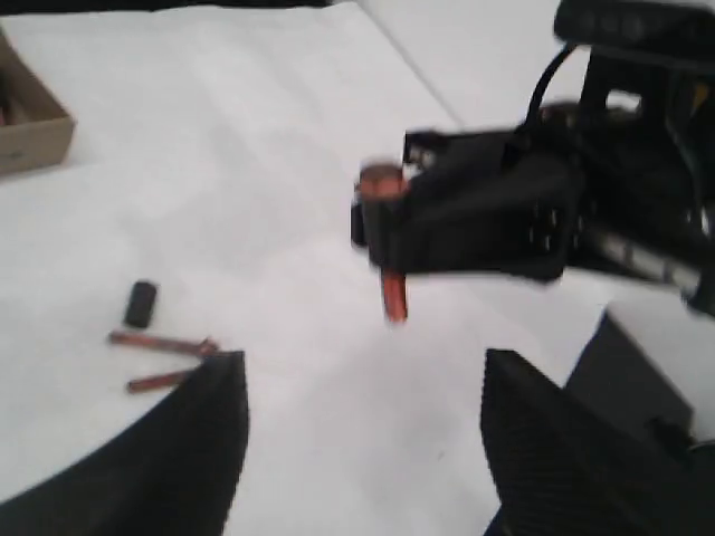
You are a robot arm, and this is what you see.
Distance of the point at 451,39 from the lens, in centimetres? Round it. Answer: 75 cm
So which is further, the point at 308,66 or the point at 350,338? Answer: the point at 308,66
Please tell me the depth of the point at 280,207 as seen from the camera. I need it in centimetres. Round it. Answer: 52 cm
